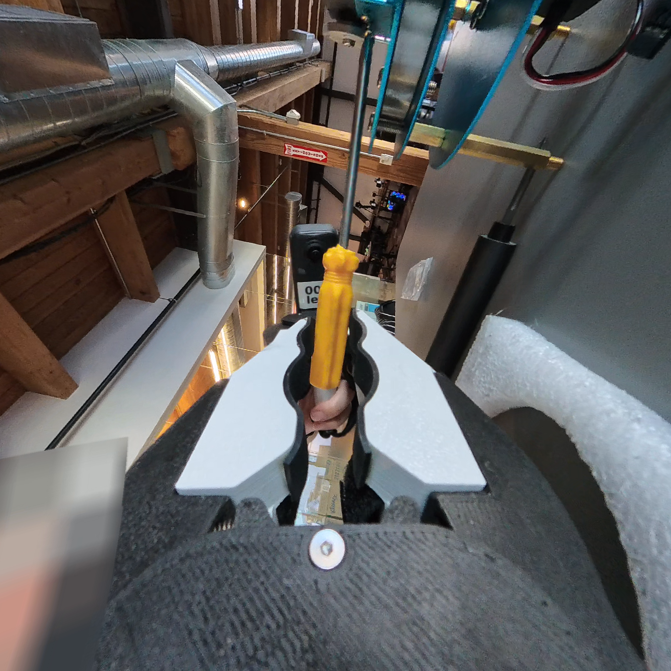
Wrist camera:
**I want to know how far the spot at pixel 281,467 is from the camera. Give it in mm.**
68 millimetres

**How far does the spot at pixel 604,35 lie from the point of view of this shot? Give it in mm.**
111 millimetres

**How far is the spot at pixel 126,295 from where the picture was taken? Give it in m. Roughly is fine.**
3.08 metres

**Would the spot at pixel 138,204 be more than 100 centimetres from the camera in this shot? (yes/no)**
yes

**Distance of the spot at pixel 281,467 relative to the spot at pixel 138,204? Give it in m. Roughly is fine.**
3.56 metres

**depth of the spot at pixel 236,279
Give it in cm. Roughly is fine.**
361 centimetres

